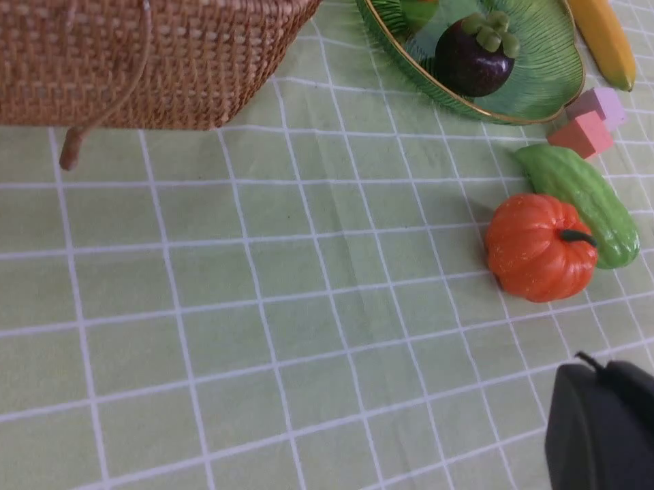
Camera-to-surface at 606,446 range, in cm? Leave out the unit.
8.3

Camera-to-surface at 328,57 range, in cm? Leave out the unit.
45.5

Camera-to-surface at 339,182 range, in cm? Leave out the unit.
41.5

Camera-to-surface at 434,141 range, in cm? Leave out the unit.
47.4

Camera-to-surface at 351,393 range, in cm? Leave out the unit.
35.9

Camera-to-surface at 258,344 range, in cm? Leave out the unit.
34.5

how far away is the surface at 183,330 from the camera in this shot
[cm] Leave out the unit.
32.9

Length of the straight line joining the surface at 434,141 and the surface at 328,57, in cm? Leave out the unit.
10.2

